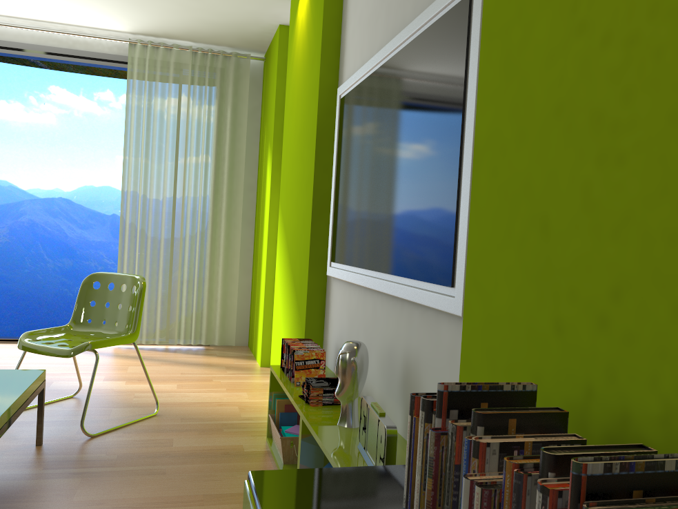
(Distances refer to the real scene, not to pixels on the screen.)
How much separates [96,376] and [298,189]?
1951 millimetres

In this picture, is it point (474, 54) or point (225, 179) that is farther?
point (225, 179)

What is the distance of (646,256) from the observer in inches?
34.6

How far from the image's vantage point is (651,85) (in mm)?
886

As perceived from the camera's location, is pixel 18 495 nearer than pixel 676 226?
No

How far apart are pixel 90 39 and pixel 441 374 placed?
4.69 meters

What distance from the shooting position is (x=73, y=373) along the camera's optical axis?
13.7 feet

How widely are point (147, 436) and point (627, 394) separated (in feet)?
8.59

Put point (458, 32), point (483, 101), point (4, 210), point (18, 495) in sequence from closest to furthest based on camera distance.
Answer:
point (483, 101) < point (458, 32) < point (18, 495) < point (4, 210)

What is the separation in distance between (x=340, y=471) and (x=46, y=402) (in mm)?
2839

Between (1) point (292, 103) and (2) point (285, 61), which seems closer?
(1) point (292, 103)

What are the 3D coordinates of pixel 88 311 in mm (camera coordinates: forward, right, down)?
(3485, -1424, 326)

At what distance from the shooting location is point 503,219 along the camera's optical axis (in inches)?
50.1

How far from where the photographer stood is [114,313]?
3.44m

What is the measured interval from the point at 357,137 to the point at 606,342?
185 cm

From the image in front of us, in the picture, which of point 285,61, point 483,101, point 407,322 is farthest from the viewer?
point 285,61

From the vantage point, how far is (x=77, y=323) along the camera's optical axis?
3474mm

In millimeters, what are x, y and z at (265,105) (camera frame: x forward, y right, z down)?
(5282, -637, -1286)

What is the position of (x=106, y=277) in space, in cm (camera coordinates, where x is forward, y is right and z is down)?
(351, -133, 13)

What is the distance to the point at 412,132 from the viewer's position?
6.61 feet

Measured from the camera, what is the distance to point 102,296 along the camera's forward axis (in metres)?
3.49

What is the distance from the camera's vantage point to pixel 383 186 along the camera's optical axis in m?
2.27

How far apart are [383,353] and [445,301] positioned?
0.64m
